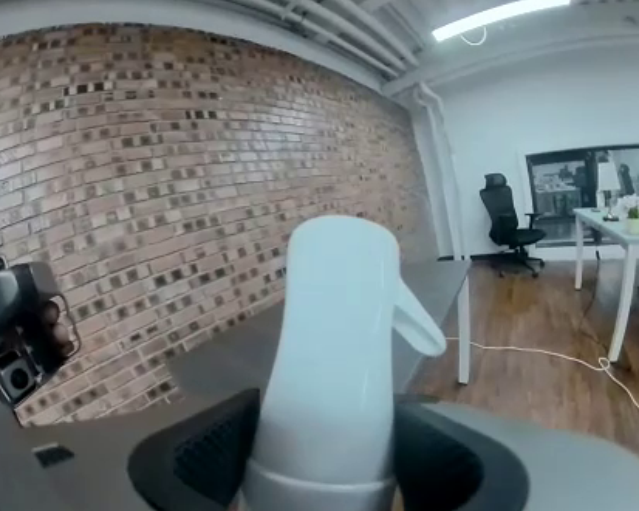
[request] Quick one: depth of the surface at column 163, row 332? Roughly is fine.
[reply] 85 cm
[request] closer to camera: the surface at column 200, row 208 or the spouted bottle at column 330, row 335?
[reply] the spouted bottle at column 330, row 335
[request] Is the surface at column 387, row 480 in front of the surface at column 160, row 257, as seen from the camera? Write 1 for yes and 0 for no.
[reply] 1
